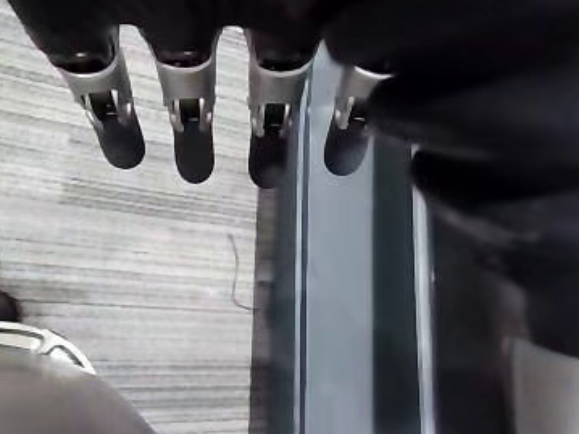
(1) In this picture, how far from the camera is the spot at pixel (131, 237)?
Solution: It's roughly 60.6 cm from the lens.
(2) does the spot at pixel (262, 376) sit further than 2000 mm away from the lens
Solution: no
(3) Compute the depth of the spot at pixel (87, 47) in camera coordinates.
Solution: Looks like 10.0 cm.
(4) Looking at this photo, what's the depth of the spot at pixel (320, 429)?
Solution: I'd estimate 52.4 cm.
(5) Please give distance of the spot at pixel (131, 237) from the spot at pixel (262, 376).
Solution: My estimate is 25.8 cm.
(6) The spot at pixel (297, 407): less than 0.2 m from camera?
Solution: no
